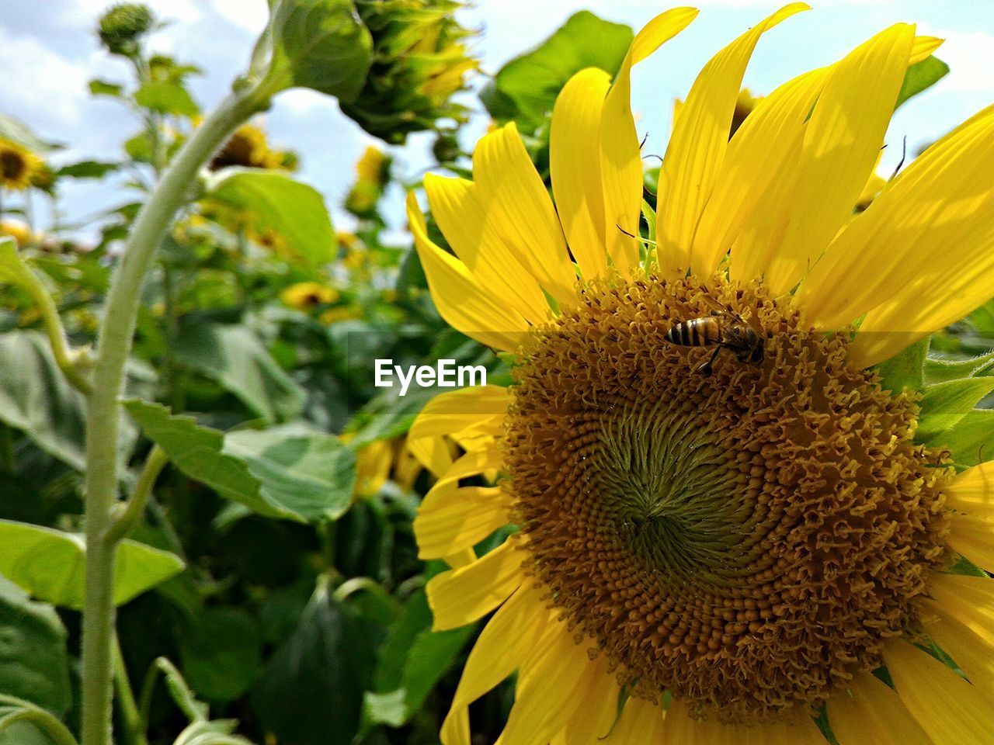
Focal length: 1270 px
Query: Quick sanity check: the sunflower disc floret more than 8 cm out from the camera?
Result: Yes
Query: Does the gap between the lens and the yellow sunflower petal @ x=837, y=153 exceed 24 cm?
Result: No
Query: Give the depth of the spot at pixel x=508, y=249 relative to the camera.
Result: In this image, the depth of the spot at pixel x=508, y=249 is roughly 19.2 cm.
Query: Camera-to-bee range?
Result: Measured from the camera, the bee is 16.6 cm away.
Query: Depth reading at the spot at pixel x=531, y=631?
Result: The spot at pixel x=531, y=631 is at a depth of 19.8 cm.
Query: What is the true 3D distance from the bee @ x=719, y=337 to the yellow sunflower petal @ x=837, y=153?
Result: The 3D distance between the bee @ x=719, y=337 and the yellow sunflower petal @ x=837, y=153 comes to 2.8 cm.
